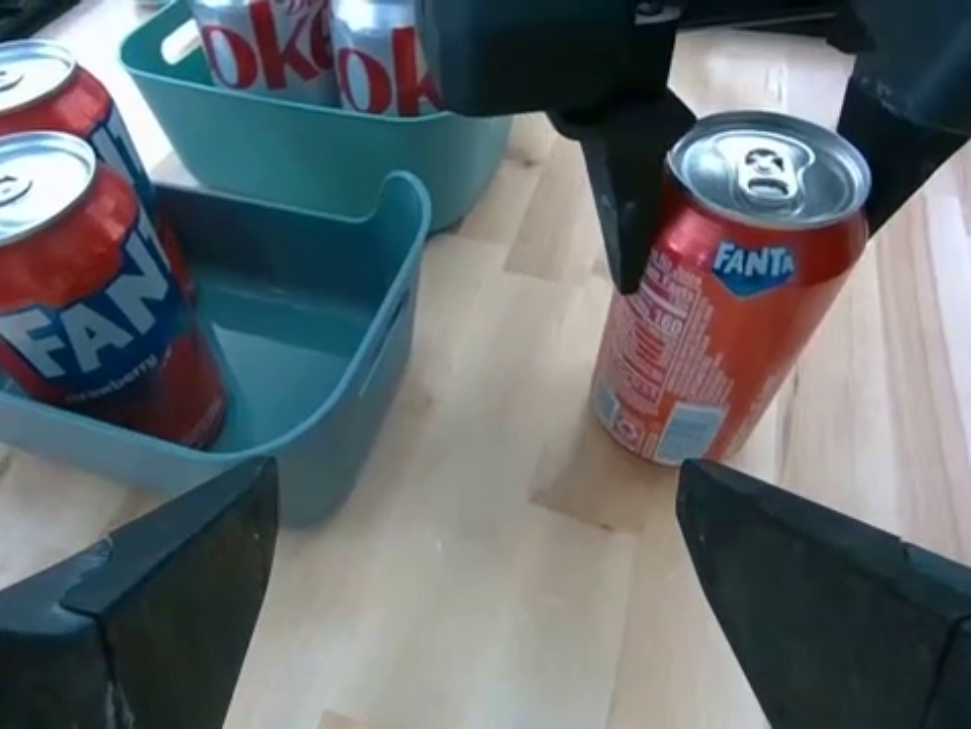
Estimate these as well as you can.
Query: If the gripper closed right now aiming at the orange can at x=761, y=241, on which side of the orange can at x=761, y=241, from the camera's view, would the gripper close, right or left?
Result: left
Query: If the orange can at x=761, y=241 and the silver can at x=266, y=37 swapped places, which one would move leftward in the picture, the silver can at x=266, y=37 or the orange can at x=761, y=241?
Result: the orange can
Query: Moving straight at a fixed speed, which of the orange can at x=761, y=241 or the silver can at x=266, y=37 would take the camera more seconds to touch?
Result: the silver can
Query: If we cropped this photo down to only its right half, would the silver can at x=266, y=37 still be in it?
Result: no
